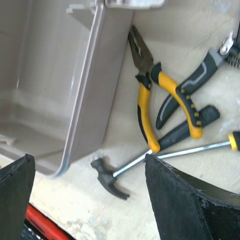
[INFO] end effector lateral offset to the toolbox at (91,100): 0.2 centimetres right
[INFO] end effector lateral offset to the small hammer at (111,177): 2.8 centimetres right
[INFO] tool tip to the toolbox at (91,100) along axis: 8.5 centimetres
